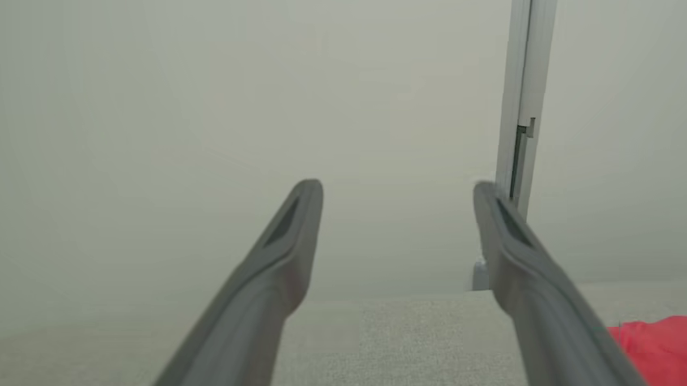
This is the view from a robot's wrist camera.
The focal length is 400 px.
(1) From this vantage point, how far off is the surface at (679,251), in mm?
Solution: 683
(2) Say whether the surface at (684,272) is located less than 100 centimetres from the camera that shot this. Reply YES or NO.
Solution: YES
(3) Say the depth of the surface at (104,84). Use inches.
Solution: 24.4
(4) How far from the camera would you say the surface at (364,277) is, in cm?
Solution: 72.2
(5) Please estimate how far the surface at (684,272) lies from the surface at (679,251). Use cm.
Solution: 5.5
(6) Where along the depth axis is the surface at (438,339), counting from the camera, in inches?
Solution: 14.1
